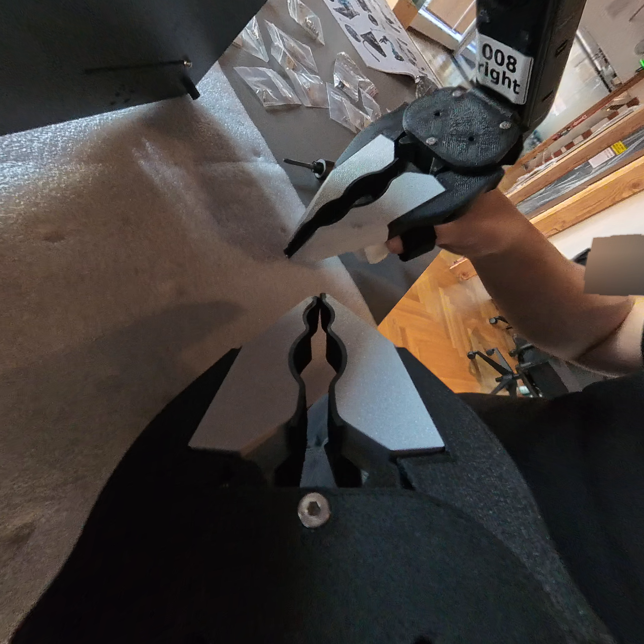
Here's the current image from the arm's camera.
Can you measure point (33, 174) to point (288, 475) (cm)?
Answer:
18.9 cm
Can you measure point (574, 370) to point (588, 452) (cm)?
Answer:
228.7 cm
Can you measure point (519, 200) to point (300, 481) (cm)?
Answer:
503.6 cm
